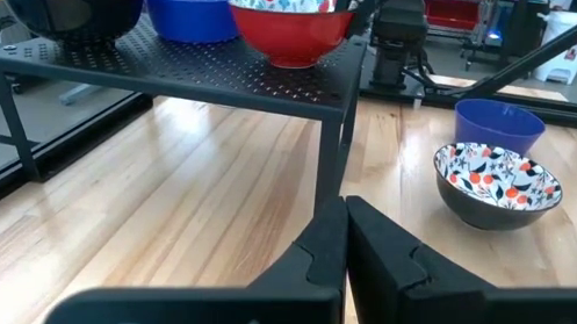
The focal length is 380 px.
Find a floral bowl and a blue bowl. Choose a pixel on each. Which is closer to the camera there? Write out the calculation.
Floral bowl: pixel (79, 8), depth ≈ 30.3 cm
Blue bowl: pixel (517, 124), depth ≈ 52.5 cm
Depths: 30.3 < 52.5
Closer to the camera: floral bowl
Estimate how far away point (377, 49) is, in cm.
63.9
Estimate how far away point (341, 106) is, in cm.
28.5
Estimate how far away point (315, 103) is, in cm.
28.4
